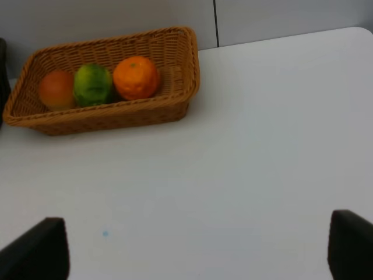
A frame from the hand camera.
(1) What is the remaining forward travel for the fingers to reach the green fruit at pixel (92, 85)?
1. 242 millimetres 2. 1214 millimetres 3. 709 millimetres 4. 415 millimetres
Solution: 4. 415 millimetres
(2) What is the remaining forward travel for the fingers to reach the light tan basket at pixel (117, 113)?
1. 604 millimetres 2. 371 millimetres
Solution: 2. 371 millimetres
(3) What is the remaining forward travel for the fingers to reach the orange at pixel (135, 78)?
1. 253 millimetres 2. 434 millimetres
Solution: 2. 434 millimetres
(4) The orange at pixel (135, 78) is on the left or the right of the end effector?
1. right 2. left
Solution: 2. left
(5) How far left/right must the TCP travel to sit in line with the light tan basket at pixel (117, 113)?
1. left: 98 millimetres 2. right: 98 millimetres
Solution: 1. left: 98 millimetres
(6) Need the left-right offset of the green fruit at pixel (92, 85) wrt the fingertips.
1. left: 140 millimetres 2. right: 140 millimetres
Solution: 1. left: 140 millimetres
